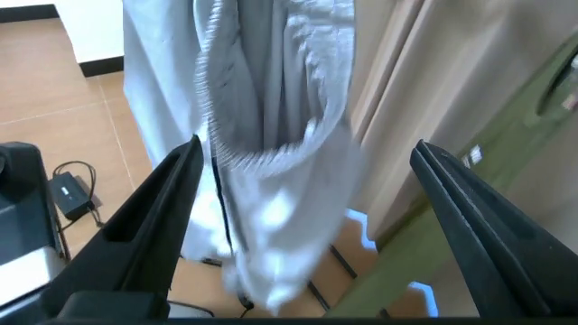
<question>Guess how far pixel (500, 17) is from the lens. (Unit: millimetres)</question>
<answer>roughly 548 millimetres</answer>
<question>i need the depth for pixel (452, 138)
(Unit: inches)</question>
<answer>roughly 28.3 inches</answer>
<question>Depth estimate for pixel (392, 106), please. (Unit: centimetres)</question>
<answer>roughly 82.5 centimetres</answer>
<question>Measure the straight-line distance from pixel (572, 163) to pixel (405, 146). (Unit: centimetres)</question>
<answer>roughly 37.7 centimetres</answer>
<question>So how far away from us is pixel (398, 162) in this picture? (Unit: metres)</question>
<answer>roughly 0.921 metres</answer>
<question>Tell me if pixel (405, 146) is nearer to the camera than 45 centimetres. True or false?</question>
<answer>false</answer>
